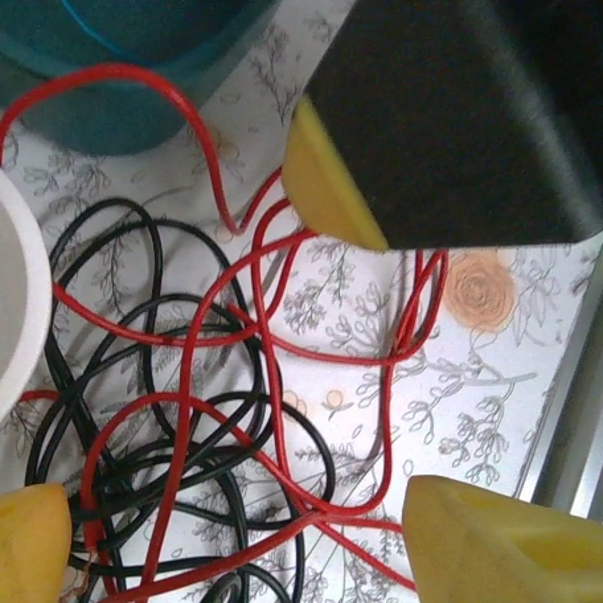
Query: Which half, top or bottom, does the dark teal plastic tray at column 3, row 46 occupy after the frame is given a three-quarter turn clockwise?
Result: bottom
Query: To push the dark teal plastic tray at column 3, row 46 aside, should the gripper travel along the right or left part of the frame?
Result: left
